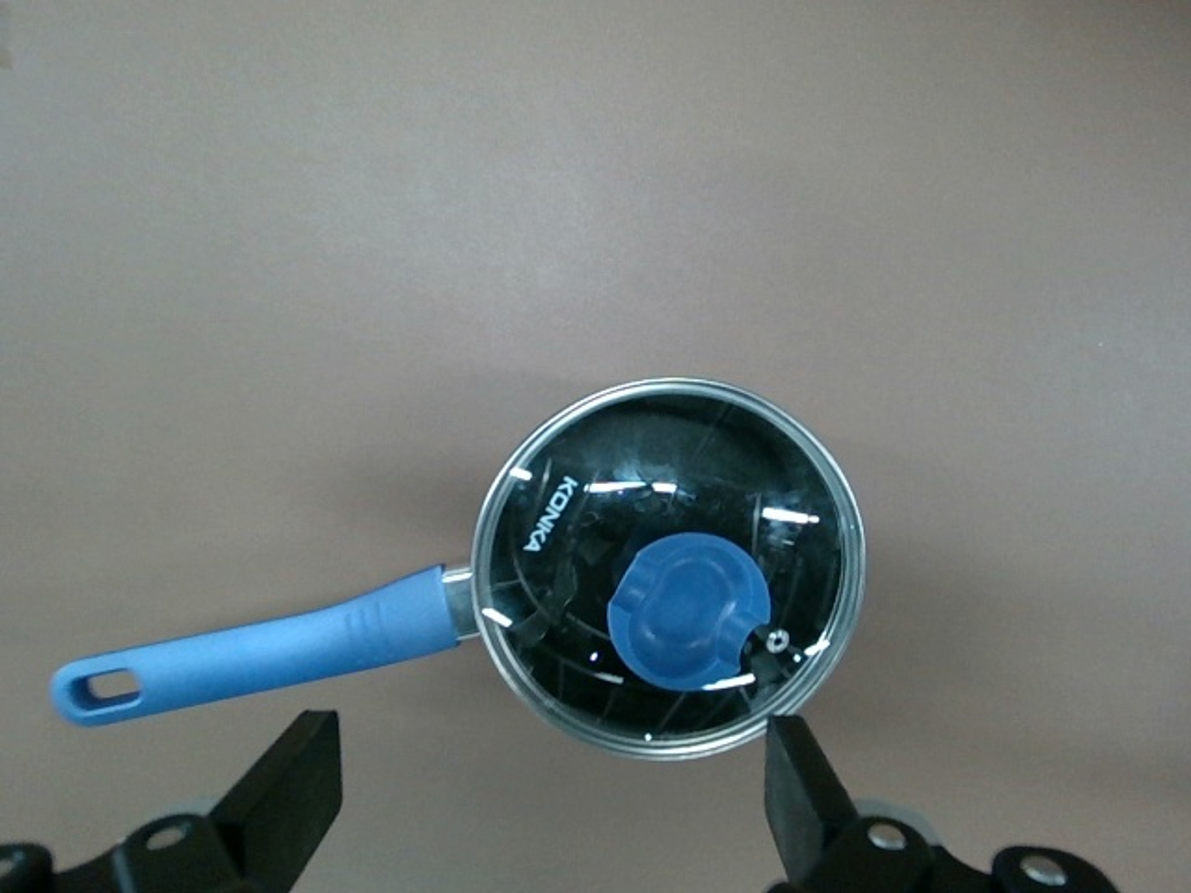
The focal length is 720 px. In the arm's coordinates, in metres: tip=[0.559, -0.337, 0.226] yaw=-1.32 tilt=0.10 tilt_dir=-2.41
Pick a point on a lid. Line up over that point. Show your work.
Lid: pixel (559, 540)
Spot straight below the gripper: (561, 549)
Error right in the picture: about -0.001 m
Error up in the picture: about 0.003 m
Picture right, in the arm's axes = (cos(yaw), sin(yaw)) = (cos(-1.32), sin(-1.32)) = (0.248, -0.969)
Picture up, in the arm's axes = (-sin(yaw), cos(yaw)) = (0.969, 0.248)
Move = error right * picture right + error up * picture up = -0.001 * (0.248, -0.969) + 0.003 * (0.969, 0.248) = (0.003, 0.002) m
New position = tip + move = (0.559, -0.337) + (0.003, 0.002) = (0.562, -0.335) m
Length of the move = sqrt(0.003^2 + 0.002^2) = 0.004 m
Lined up before moving (within 0.02 m)? 0.004 < 0.02, so yes
